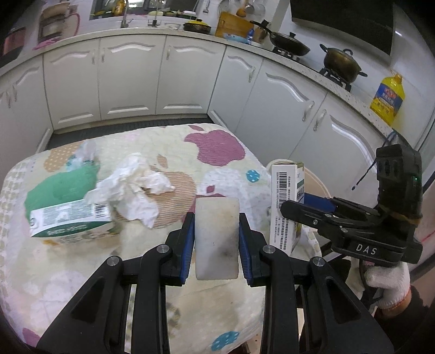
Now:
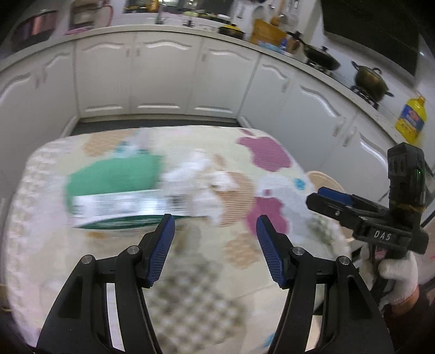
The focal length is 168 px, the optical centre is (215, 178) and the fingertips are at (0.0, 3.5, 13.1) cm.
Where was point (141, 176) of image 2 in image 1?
[78, 187]
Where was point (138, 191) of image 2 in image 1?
[73, 202]
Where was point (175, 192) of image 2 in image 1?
[101, 200]
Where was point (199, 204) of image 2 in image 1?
[132, 208]
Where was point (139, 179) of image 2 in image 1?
[76, 190]
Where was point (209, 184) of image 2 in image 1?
[142, 187]
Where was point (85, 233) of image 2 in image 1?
[42, 241]
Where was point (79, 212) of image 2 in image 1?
[32, 223]
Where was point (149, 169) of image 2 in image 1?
[84, 180]
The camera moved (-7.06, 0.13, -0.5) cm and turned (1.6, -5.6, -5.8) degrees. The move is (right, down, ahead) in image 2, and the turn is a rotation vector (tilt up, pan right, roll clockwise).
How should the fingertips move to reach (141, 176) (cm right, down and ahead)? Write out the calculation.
Match in image 1: (78, 187)
Lens distortion: too large to triangulate
Estimated depth: about 17.2 cm
Right of the camera: about -8.2 cm
Down from the camera: about -0.2 cm
Offset = (right, down, depth) - fingertips = (-8.2, -0.2, 17.2) - (0.0, 3.5, 13.1) = (-8.2, -3.7, 4.1) cm
Between the fingers? no
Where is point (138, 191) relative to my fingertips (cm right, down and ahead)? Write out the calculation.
Match in image 1: (73, 202)
Lens distortion: too large to triangulate
Estimated depth: about 15.8 cm
Right of the camera: about -7.8 cm
Down from the camera: about 1.4 cm
Offset = (right, down, depth) - fingertips = (-7.8, 1.4, 15.8) - (0.0, 3.5, 13.1) = (-7.8, -2.1, 2.7) cm
Between the fingers? no
